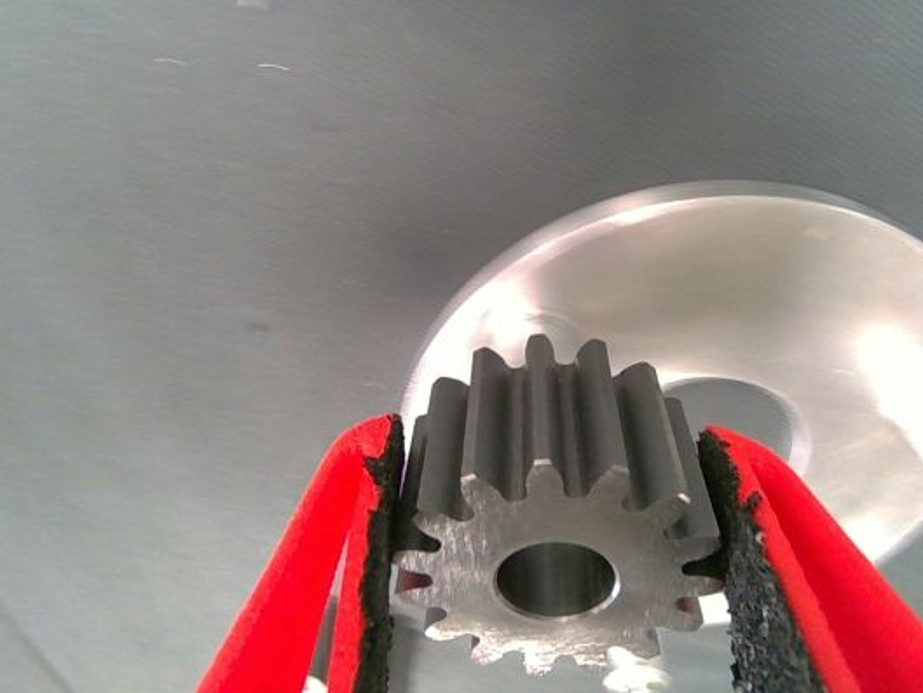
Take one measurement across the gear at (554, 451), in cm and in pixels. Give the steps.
Real size ≈ 4.1 cm
Edges: (551, 342), (560, 654)
Size in the image = √((560 - 551)² + (654 - 342)²) = 312 px
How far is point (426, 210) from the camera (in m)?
0.133
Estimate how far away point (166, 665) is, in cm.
21.6
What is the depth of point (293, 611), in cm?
6.3
